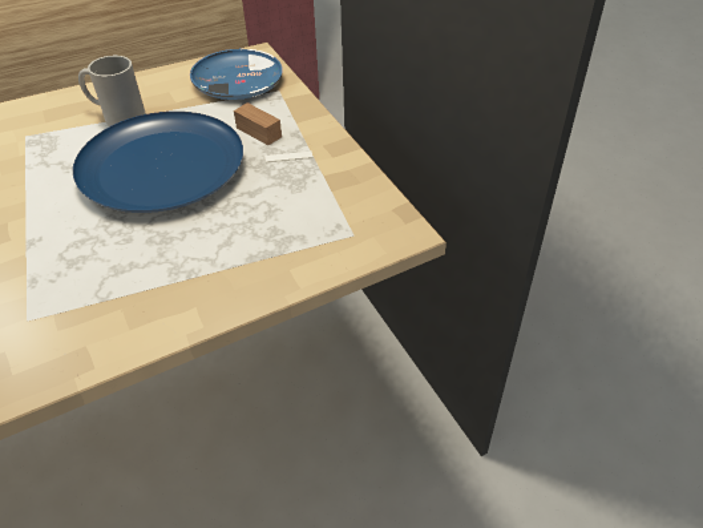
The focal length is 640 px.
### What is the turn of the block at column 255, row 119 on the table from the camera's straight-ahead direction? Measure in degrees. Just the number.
48

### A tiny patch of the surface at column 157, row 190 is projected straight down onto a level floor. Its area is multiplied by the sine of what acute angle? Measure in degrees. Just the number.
90

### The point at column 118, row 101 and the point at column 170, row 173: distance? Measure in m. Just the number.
0.179

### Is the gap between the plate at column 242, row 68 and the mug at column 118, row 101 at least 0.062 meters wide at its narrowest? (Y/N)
Y

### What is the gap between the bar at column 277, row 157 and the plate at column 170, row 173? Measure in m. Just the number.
0.040

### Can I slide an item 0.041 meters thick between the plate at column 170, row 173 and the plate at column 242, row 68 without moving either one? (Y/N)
Y

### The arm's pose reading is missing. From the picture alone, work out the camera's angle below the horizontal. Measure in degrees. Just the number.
47

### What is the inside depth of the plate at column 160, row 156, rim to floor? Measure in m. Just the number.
0.021

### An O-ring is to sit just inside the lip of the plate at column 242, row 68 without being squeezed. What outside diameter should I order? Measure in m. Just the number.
0.173

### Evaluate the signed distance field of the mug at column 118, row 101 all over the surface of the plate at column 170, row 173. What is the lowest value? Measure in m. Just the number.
0.010

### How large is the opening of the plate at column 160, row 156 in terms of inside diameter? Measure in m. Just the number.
0.266

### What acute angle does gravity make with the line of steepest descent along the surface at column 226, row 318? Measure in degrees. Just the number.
90

